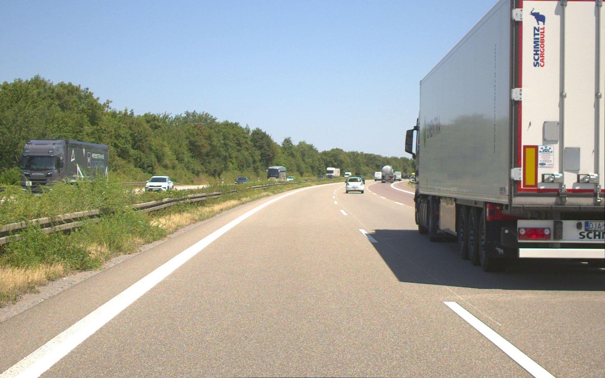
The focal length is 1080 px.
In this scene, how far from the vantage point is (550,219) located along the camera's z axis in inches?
591

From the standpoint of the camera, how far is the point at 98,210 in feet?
76.5

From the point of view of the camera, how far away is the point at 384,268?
17794 millimetres

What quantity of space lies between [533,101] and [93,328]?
20.0 feet

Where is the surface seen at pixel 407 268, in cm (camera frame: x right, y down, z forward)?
(180, 139, 1804)

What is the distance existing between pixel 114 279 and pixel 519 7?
6.76m

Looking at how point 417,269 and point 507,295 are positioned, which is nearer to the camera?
point 507,295

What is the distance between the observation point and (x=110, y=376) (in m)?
8.08

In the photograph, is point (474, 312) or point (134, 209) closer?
point (474, 312)

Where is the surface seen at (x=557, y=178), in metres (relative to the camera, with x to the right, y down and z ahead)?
(3.13, -0.08, 13.14)

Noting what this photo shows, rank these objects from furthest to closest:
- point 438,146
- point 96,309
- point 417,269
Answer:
point 438,146 → point 417,269 → point 96,309

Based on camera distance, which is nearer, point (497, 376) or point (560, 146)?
point (497, 376)

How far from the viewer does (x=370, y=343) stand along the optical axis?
9810mm

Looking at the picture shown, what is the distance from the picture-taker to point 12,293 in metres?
13.3

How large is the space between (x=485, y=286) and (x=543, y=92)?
3.30 meters

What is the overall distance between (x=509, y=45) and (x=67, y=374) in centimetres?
926

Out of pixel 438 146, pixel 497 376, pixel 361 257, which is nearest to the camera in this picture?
pixel 497 376

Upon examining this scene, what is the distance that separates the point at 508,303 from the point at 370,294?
183 cm

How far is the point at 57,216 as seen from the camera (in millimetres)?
19613

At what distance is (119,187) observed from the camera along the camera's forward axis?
83.1 ft

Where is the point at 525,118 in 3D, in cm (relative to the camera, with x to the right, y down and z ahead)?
(288, -85, 1385)

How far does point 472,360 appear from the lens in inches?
353

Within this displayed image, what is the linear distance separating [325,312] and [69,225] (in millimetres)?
9880
